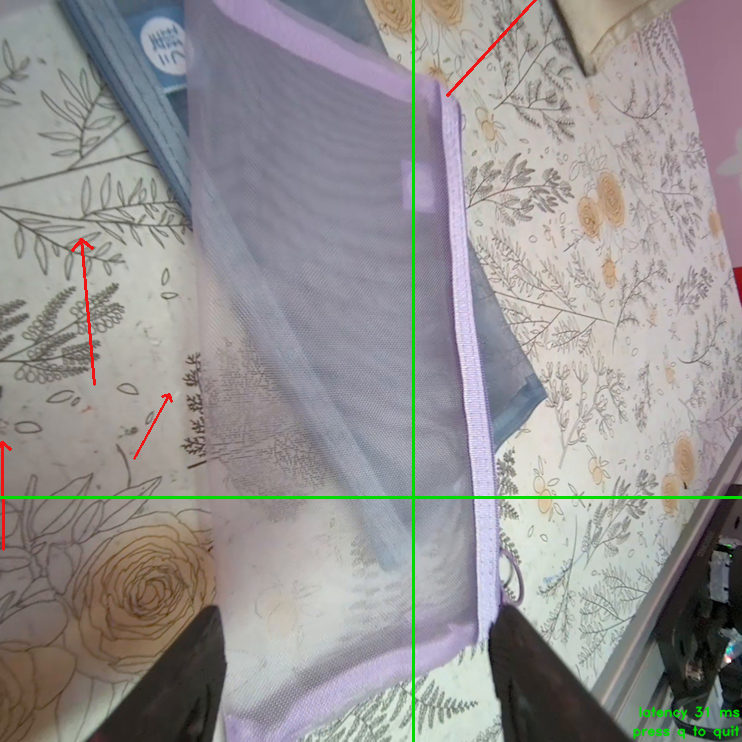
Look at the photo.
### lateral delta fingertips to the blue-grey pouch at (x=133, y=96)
left 7.0 cm

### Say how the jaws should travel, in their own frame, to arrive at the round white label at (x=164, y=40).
left 6.4 cm; up 12.0 cm; forward 10.3 cm

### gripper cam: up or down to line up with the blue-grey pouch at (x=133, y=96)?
up

